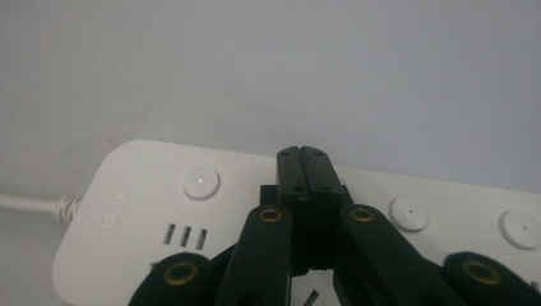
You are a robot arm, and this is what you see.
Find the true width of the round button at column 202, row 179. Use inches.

I'd say 0.6 inches.

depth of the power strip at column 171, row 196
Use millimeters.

Roughly 112 millimeters from the viewpoint.

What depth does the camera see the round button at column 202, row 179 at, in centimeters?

11.4 centimeters, roughly.

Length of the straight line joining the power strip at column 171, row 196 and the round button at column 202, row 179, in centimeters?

Close to 1.4 centimeters.

